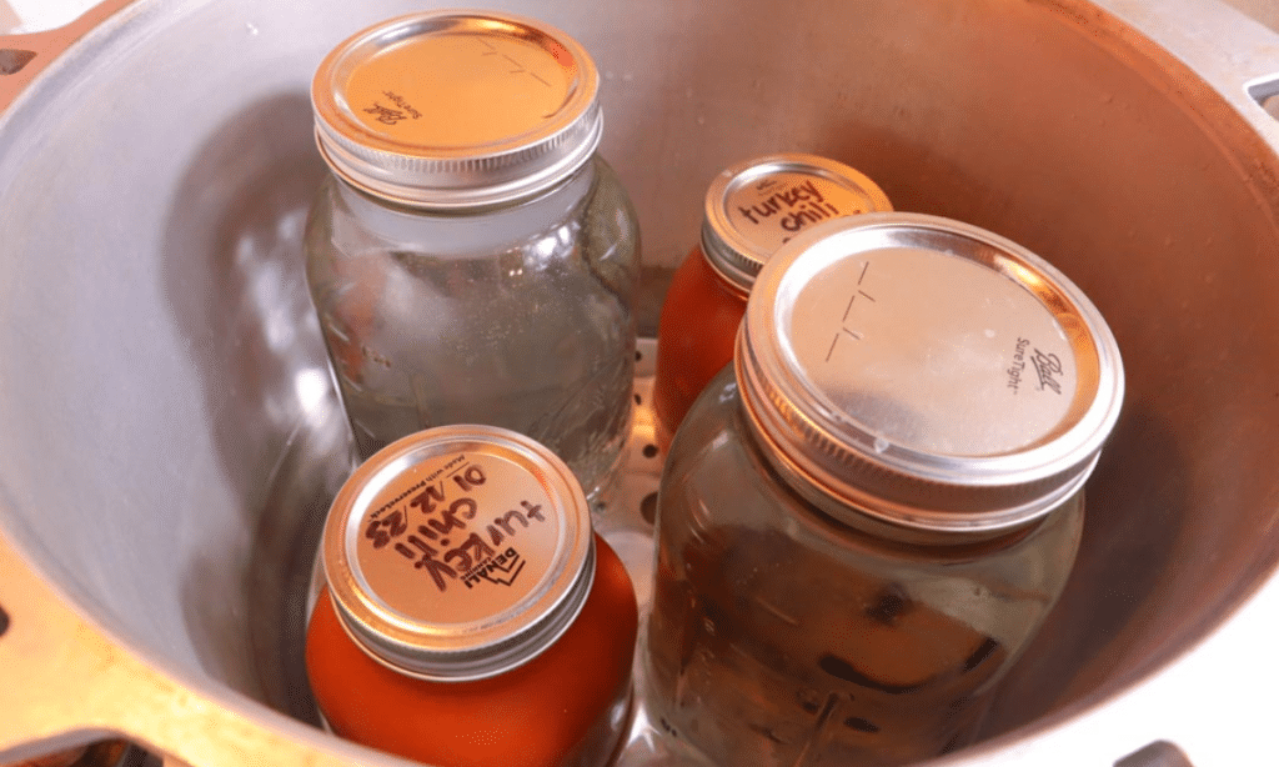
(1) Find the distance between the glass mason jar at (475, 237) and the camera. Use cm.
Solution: 34.9 centimetres
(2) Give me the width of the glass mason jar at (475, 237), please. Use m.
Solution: 0.106 metres
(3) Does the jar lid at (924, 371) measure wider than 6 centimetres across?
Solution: yes
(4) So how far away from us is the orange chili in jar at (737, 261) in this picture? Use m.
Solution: 0.361 metres
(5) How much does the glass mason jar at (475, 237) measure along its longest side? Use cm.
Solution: 16.4 centimetres
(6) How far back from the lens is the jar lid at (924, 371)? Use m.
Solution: 0.249 metres
